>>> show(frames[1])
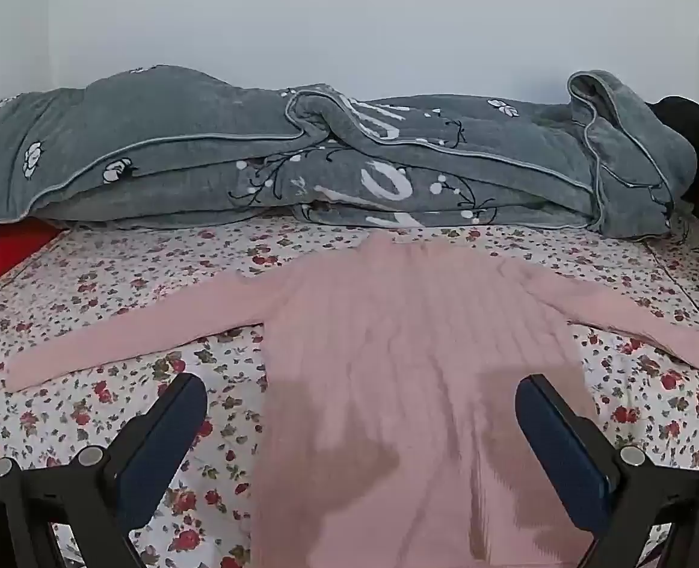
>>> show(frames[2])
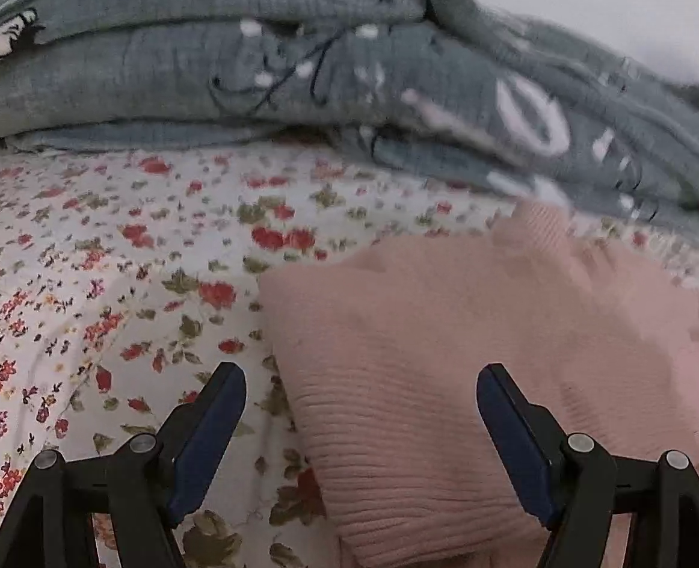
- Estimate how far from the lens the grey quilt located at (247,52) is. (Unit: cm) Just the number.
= 25.7
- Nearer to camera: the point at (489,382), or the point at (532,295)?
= point at (489,382)
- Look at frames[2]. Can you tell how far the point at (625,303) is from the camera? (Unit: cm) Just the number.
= 21.3
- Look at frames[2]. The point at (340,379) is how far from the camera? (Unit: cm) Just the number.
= 13.1
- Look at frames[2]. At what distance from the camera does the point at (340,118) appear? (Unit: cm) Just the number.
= 30.9
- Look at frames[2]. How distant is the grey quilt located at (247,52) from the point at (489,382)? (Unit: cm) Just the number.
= 29.9
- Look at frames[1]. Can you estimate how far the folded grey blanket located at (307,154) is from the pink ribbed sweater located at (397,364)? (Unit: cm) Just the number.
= 43.4
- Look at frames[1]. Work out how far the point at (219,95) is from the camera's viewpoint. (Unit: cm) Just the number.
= 64.9
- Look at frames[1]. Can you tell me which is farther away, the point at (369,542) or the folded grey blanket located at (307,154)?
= folded grey blanket located at (307,154)
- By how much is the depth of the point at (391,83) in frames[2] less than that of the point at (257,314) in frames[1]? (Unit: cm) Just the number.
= 19.0
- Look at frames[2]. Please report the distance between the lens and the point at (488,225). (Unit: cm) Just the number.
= 28.5
